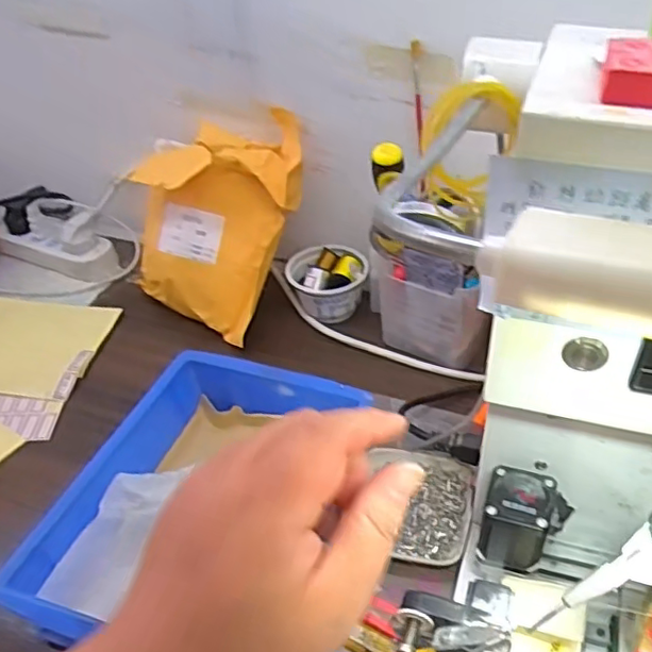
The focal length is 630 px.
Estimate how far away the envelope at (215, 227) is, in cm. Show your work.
Opposite edges: (225, 128), (225, 341)
Physical size ≈ 21.1 cm
Size in pixels = 341 - 128 = 213 px
Distance = focal length × physical size / size in pixels = 630 × 21.1 / 213 = 62.4 cm
